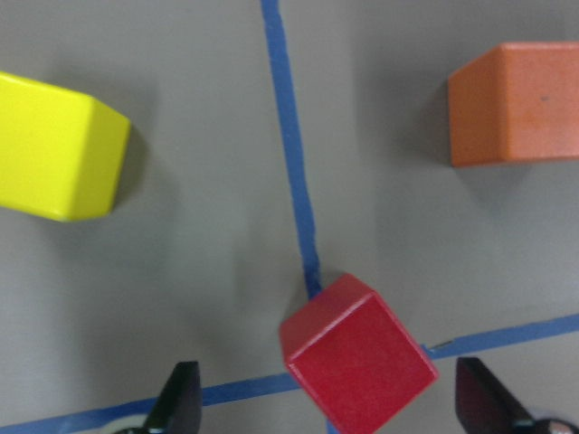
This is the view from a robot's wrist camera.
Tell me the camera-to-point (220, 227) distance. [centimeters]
~21.4 centimetres
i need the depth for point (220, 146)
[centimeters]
~21.2 centimetres
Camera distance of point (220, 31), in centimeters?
~20.9 centimetres
